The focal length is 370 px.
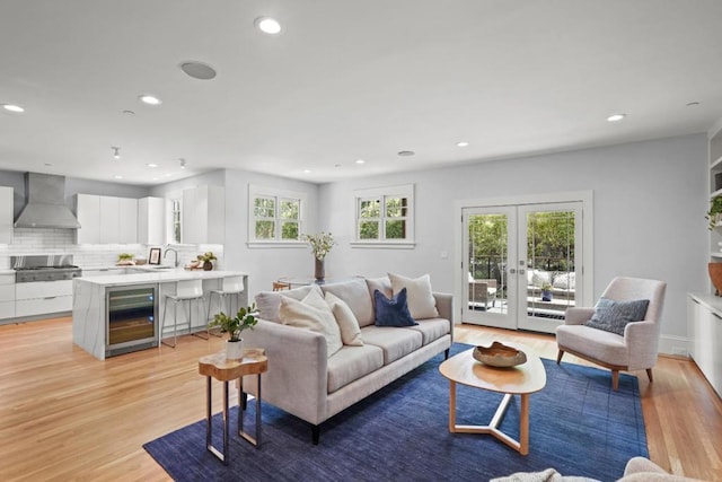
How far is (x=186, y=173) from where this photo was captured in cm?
676

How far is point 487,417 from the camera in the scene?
280 centimetres

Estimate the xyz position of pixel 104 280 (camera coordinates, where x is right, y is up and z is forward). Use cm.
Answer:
(-308, -47, 440)

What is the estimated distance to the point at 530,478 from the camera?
1105mm

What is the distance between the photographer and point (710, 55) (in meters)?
2.50

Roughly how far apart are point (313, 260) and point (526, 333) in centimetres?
434

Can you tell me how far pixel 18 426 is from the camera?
8.82ft

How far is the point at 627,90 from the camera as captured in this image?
3076 millimetres

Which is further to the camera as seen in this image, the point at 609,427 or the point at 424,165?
the point at 424,165

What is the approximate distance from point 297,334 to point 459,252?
408 cm

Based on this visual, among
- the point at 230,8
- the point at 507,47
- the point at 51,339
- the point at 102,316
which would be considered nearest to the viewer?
the point at 230,8

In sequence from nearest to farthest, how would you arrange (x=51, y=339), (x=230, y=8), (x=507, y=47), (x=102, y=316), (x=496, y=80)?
(x=230, y=8) → (x=507, y=47) → (x=496, y=80) → (x=102, y=316) → (x=51, y=339)

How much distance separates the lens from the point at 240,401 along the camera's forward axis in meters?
2.44

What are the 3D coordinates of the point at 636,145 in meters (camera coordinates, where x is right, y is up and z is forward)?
(3.46, 1.20, 4.60)

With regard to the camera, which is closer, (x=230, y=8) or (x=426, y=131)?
(x=230, y=8)

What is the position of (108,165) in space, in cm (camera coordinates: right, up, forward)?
(-418, 125, 608)

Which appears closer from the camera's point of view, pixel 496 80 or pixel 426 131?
pixel 496 80

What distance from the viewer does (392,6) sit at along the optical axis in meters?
1.98

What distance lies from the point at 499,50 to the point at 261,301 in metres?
2.52

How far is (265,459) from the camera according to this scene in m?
2.25

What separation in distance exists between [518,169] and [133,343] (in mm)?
5698

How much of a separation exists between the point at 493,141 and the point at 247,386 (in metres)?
3.92

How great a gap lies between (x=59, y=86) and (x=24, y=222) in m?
5.02
